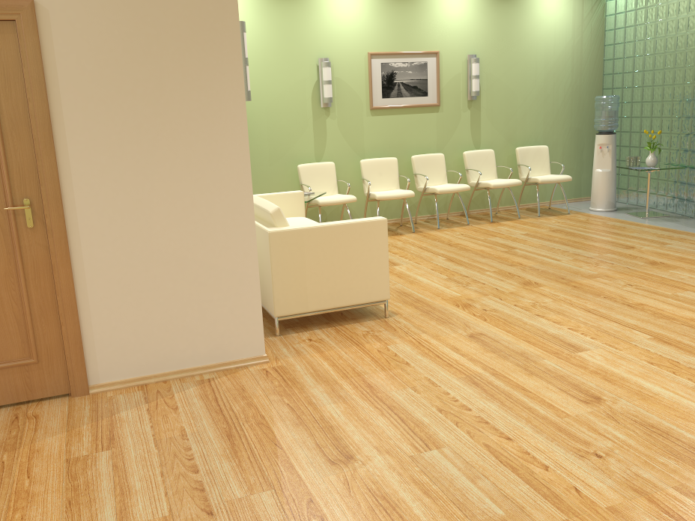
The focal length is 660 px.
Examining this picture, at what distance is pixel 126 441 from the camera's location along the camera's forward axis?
10.5 ft

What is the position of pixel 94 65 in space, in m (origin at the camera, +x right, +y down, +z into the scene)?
(-1.32, -1.02, 3.46)

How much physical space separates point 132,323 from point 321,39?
528 centimetres

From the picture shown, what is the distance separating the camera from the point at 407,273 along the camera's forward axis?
6.13 metres

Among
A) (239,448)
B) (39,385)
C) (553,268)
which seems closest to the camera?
(239,448)

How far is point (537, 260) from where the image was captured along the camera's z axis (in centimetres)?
638

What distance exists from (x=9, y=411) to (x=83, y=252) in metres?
0.95

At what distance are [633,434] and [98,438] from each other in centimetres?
253

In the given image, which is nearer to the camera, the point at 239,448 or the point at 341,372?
the point at 239,448

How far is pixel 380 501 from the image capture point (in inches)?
103

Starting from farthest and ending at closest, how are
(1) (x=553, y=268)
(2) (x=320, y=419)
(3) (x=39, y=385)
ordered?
(1) (x=553, y=268) → (3) (x=39, y=385) → (2) (x=320, y=419)

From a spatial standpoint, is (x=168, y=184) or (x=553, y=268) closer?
(x=168, y=184)

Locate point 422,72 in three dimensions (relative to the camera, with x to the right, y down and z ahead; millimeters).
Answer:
(959, -2417, 8559)

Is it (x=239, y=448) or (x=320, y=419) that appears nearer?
(x=239, y=448)

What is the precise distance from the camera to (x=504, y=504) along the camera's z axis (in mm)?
2565

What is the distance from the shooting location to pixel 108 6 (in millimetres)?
3427

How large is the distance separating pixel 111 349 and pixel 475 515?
2.27 metres

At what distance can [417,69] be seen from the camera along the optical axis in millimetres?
8522

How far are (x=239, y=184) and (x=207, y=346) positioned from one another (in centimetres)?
99

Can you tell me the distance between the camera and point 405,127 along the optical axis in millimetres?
8625

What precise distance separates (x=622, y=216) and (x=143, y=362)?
6678mm

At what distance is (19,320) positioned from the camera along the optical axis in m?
3.57

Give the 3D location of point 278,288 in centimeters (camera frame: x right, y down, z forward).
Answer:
(-47, 19, 451)
